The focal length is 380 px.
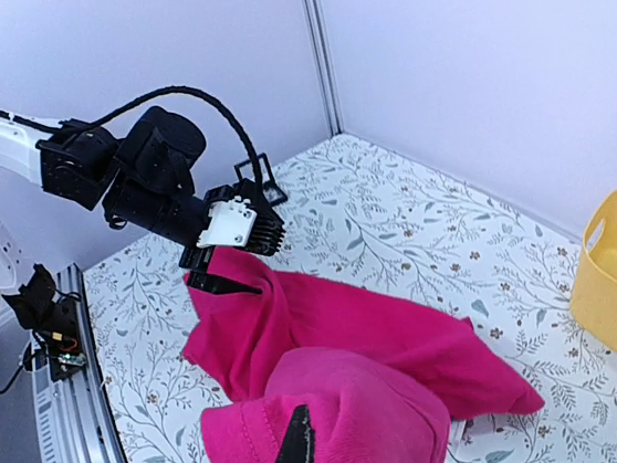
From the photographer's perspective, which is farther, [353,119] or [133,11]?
[353,119]

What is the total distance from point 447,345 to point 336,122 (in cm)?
71.7

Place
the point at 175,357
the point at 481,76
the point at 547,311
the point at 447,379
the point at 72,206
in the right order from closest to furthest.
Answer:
the point at 447,379, the point at 547,311, the point at 175,357, the point at 481,76, the point at 72,206

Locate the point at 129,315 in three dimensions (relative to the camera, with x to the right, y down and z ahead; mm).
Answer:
(-302, 143, 580)

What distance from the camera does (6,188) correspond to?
0.577 metres

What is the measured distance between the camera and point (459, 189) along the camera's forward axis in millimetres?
659

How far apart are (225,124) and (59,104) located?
36.5cm

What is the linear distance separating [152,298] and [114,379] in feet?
0.525

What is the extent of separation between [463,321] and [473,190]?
0.317 meters

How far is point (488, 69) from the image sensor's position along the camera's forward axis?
51.7 cm

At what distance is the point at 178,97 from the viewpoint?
0.715 metres

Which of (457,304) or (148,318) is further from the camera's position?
(148,318)

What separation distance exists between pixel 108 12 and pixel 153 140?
18.30 inches

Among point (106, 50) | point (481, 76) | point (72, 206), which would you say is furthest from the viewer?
point (72, 206)

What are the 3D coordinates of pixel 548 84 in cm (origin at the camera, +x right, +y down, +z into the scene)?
(34.9, -21.2, 44.2)

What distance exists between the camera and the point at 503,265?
1.648ft

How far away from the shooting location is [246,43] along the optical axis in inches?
29.24

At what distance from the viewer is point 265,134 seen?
87.7 centimetres

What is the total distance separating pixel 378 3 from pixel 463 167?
358 mm

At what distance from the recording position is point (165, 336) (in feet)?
1.744

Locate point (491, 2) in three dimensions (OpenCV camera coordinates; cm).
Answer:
(27.2, -33.9, 44.3)

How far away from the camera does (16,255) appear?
445 mm

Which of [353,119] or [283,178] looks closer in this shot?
[283,178]
